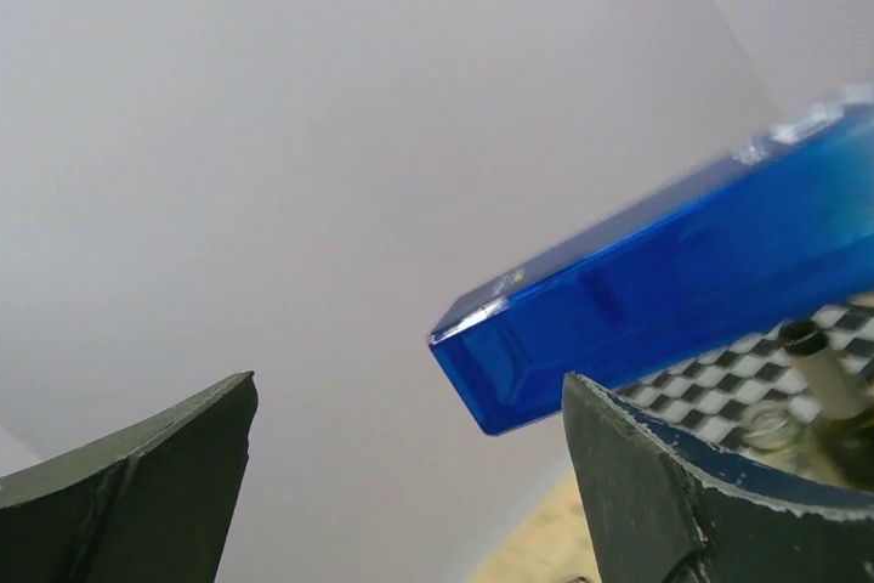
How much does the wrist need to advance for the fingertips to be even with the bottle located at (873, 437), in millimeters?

About 73 mm

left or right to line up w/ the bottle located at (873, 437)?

Right

